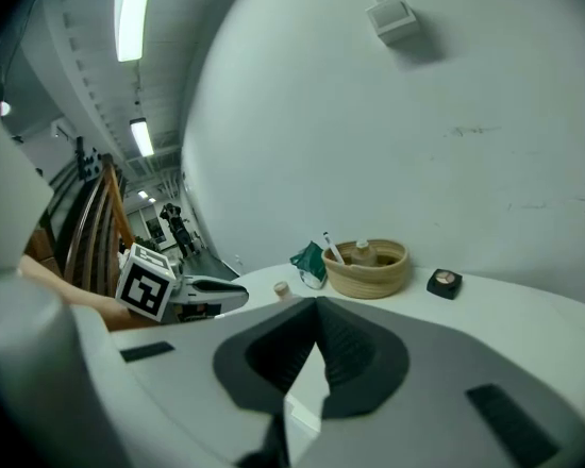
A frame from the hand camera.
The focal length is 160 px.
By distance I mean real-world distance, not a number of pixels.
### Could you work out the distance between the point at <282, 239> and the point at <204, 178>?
Measured point to point, the point at <282, 239> and the point at <204, 178> are 140.2 centimetres apart.

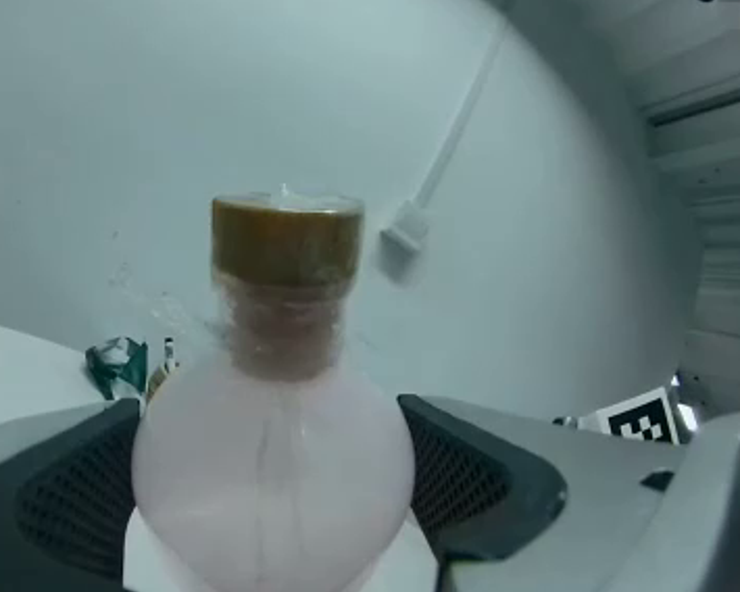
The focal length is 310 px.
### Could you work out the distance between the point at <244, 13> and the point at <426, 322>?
Measured point to point, the point at <244, 13> and the point at <426, 322> are 86.8 centimetres apart.

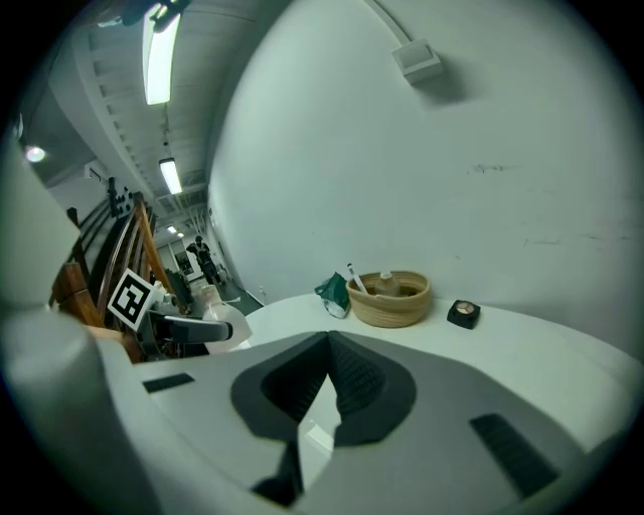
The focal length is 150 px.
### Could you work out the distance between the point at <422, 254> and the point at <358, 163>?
Measured point to point, the point at <422, 254> and the point at <358, 163> are 30.2 centimetres apart.

